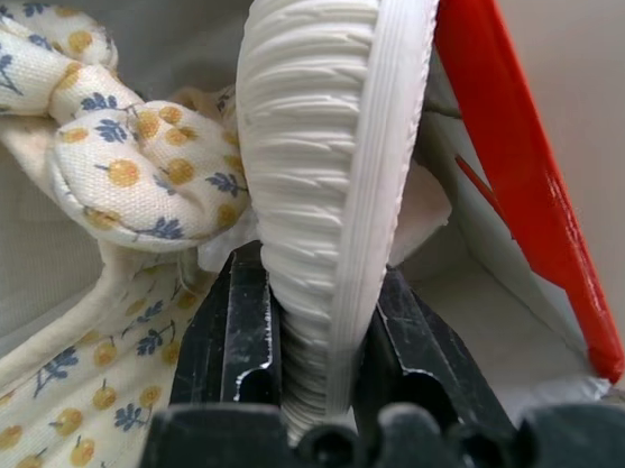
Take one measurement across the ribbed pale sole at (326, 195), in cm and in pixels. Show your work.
Physical size ≈ 2.3 cm
Endpoints: (249, 184), (398, 206)
Apparent size = √((398 - 249)² + (206 - 184)²) = 151 px
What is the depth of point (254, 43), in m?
0.067
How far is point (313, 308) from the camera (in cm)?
6.6
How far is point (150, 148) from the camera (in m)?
0.090
